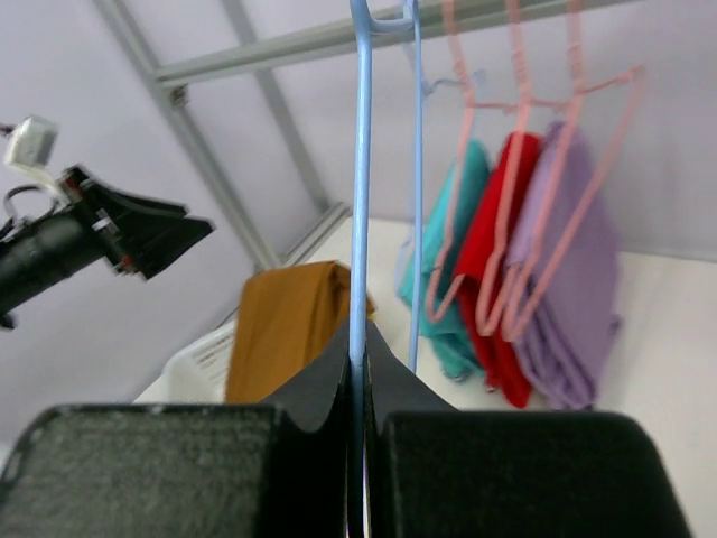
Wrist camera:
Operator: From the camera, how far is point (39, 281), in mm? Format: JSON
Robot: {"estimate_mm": 394}
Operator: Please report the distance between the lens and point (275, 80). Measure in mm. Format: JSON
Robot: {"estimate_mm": 1012}
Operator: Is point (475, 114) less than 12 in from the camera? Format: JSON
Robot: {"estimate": false}
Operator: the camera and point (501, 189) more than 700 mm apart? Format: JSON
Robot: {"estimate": false}
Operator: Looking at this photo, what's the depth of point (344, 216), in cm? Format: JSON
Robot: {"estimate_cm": 114.4}
